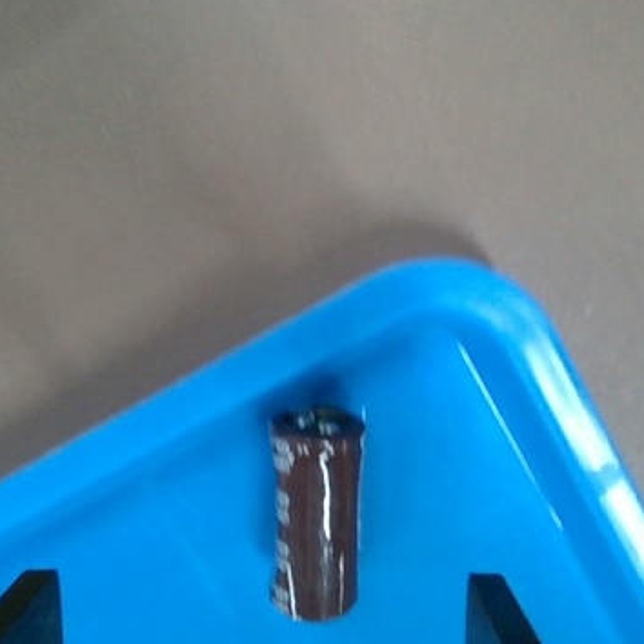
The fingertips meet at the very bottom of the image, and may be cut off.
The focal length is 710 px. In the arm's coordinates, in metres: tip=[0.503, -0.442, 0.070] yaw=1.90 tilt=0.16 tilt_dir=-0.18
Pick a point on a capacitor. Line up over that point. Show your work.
Capacitor: pixel (319, 512)
Going straight down, the gripper lands at: (286, 515)
Offset right in the picture: about 0.010 m
Offset up in the picture: about 0.002 m
Picture right, in the arm's axes = (cos(yaw), sin(yaw)) = (cos(1.90), sin(1.90)) = (-0.323, 0.946)
Picture up, in the arm's axes = (-sin(yaw), cos(yaw)) = (-0.946, -0.323)
Move = offset right * picture right + offset up * picture up = 0.010 * (-0.323, 0.946) + 0.002 * (-0.946, -0.323) = (-0.005, 0.009) m
Goal = tip + move = (0.503, -0.442) + (-0.005, 0.009) = (0.498, -0.433) m
Length of the move = sqrt((-0.005)^2 + 0.009^2) = 0.010 m
Lined up to begin with (within 0.02 m)? 0.010 < 0.02, so yes
